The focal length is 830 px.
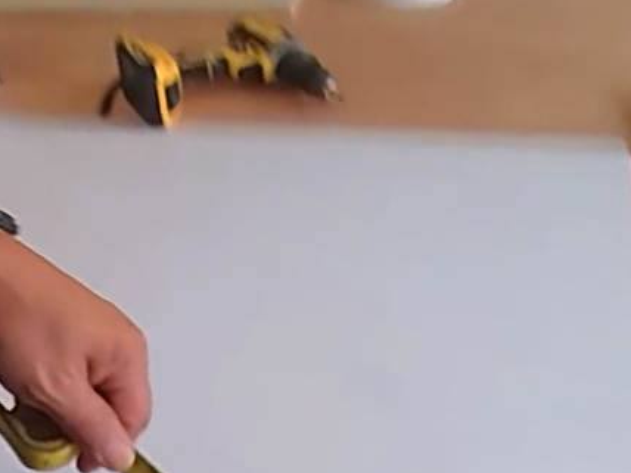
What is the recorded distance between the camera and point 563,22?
1.390 metres

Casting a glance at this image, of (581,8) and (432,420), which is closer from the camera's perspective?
(432,420)

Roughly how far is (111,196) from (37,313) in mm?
574

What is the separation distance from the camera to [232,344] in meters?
1.013

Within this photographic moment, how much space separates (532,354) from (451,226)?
0.543ft

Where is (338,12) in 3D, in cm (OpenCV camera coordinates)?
(3.5, -34.1, 126.3)

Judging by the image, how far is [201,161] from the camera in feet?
3.057

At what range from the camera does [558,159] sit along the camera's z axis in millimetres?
818

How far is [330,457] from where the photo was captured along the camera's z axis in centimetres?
101.5

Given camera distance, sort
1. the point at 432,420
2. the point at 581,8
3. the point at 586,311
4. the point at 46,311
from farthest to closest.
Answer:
1. the point at 581,8
2. the point at 432,420
3. the point at 586,311
4. the point at 46,311

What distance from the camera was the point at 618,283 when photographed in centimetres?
81.7

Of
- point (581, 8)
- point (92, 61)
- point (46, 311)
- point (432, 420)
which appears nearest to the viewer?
point (46, 311)

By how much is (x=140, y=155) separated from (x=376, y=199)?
0.904 feet

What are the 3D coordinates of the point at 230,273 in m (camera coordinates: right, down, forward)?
(-0.100, 0.044, 0.978)

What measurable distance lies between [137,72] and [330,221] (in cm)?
27.5

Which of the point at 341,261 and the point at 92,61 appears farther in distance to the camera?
the point at 92,61

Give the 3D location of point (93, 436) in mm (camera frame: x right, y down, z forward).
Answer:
(-115, 104, 432)

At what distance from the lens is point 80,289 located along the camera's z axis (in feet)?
1.475

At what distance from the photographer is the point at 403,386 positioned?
96.3 cm

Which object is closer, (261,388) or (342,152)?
(342,152)

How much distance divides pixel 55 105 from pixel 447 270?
553 mm

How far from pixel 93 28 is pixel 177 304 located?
38.7cm

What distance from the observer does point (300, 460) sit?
3.359 feet
